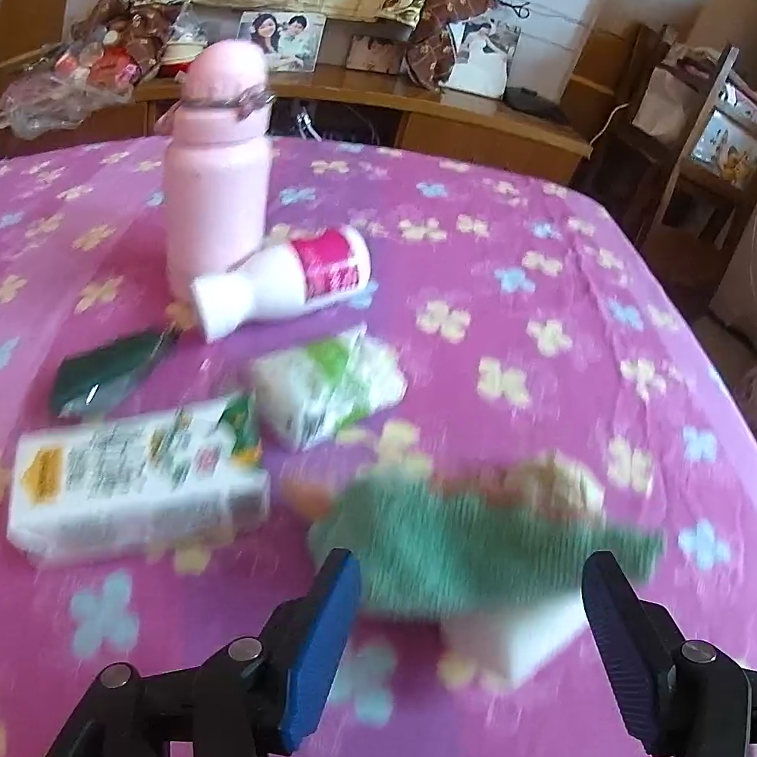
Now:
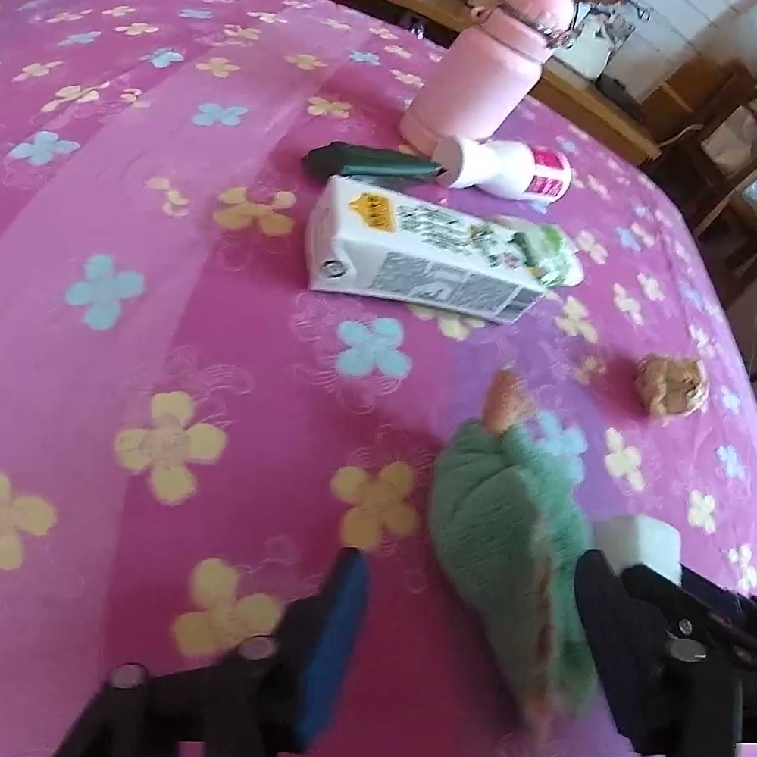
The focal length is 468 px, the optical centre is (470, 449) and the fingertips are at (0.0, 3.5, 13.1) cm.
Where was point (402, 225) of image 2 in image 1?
[69, 480]
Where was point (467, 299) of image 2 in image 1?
[179, 527]
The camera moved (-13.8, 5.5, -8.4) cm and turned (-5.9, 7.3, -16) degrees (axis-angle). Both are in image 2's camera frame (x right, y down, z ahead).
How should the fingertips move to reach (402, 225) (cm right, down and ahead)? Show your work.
Match in image 1: (69, 480)
Lens distortion: too large to triangulate
Depth ≈ 19.4 cm
Right of the camera ≈ -3.1 cm
Down from the camera ≈ -10.2 cm
Offset = (right, down, depth) − fingertips = (-3.1, -10.2, 19.4) − (0.0, 3.5, 13.1) = (-3.1, -13.7, 6.3) cm
If I closed now, would that point be between the fingertips? no
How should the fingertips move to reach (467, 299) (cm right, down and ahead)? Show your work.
Match in image 1: (179, 527)
Lens distortion: too large to triangulate
Depth ≈ 23.0 cm
Right of the camera ≈ -0.2 cm
Down from the camera ≈ -7.6 cm
Offset = (right, down, depth) − fingertips = (-0.2, -7.6, 23.0) − (0.0, 3.5, 13.1) = (-0.2, -11.1, 9.9) cm
If I closed now, would that point be between the fingertips? no
